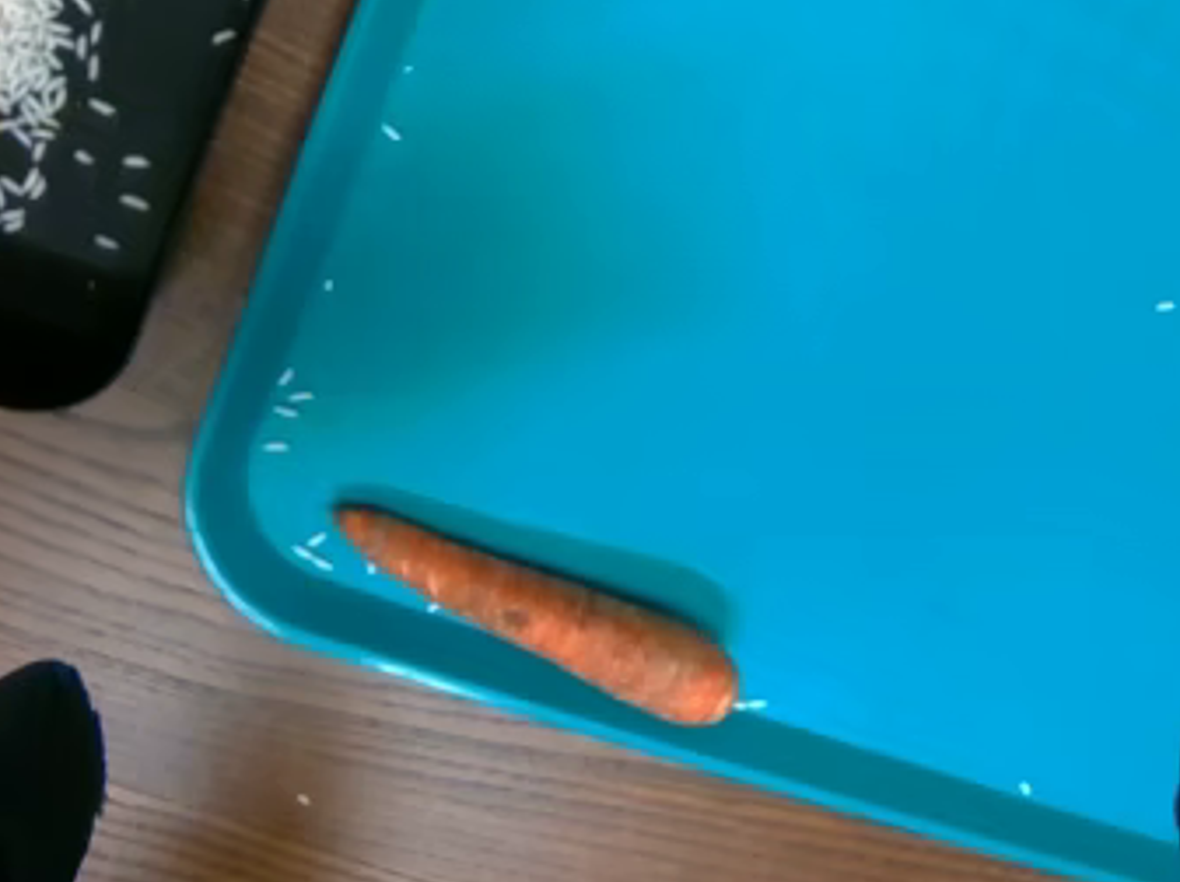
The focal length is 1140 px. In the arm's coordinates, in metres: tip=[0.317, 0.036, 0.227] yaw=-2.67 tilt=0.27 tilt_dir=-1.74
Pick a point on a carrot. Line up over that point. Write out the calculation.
Carrot: pixel (614, 642)
Spot straight below the gripper: (504, 251)
Gap right in the image ≈ 0.029 m
Gap up in the image ≈ -0.110 m
Image right, in the arm's axes = (cos(yaw), sin(yaw)) = (cos(-2.67), sin(-2.67)) = (-0.891, -0.454)
Image up, in the arm's axes = (-sin(yaw), cos(yaw)) = (0.454, -0.891)
Move = gap right · image right + gap up · image up = 0.029 · (-0.891, -0.454) + (-0.110) · (0.454, -0.891) = (-0.076, 0.085) m
Target = tip + move = (0.317, 0.036) + (-0.076, 0.085) = (0.241, 0.121) m
Length of the move = √((-0.076)² + 0.085²) = 0.114 m
Lined up before moving (within 0.02 m)? 0.114 ≥ 0.02, so no
